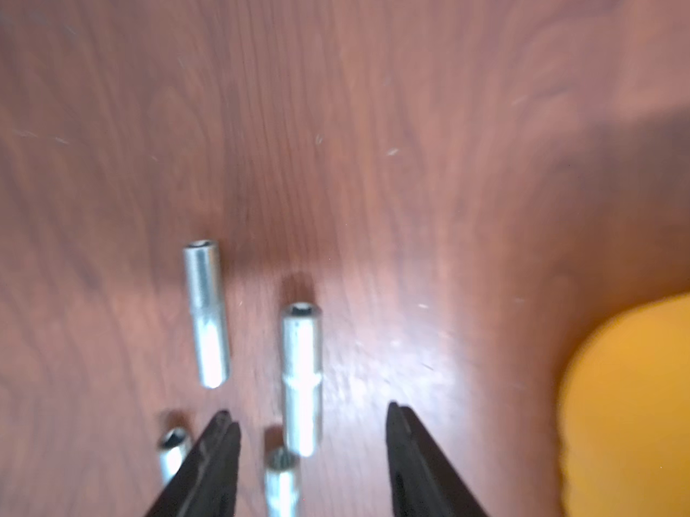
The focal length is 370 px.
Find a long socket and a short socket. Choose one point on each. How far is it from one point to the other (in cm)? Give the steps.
Long socket: at (203, 251), depth ~ 12.1 cm
Short socket: at (301, 324), depth ~ 12.4 cm
Offset in the image plane ~ 4.0 cm
Depth offset = 12.4 - 12.1 = 0.3 cm
Straight-line distance = sqrt(offset in the image plane**2 + depth offset**2) = sqrt(4.0**2 + 0.3**2) = 4.0 cm
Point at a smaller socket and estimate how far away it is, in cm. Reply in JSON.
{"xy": [283, 462], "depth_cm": 13.9}
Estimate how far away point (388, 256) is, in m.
0.134
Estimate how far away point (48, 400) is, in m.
0.136
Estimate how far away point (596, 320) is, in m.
0.142
